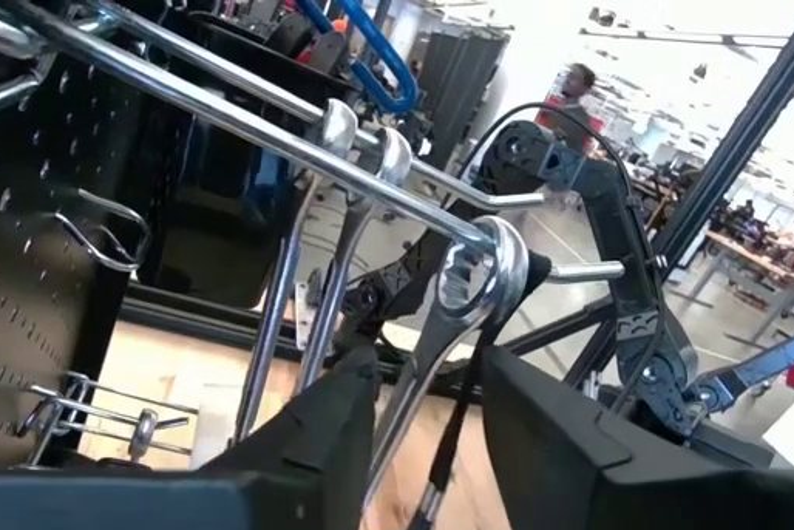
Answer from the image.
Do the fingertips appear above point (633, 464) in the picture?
Yes.
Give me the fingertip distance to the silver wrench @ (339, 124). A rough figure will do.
It measures 59 mm.
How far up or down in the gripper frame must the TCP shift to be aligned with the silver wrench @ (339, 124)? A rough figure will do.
You'd move 50 mm up.
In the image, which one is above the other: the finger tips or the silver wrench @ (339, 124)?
In the image, the silver wrench @ (339, 124) is above the finger tips.
